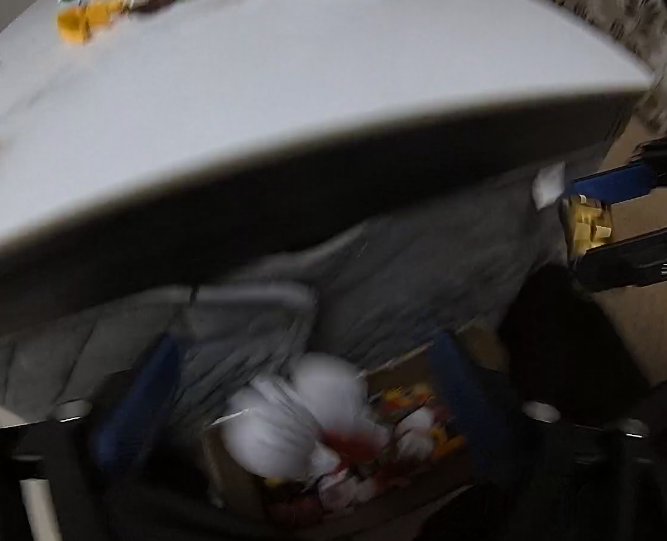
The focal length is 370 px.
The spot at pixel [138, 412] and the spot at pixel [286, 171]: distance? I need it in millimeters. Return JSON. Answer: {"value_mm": 110}
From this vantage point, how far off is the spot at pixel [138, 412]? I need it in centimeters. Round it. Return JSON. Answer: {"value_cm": 8}
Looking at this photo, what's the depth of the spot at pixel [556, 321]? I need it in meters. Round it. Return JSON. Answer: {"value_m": 0.39}
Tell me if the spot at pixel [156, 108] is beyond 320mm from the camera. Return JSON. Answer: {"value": false}
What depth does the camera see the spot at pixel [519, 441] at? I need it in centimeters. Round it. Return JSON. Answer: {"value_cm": 7}
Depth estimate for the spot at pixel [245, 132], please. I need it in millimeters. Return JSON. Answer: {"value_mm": 144}
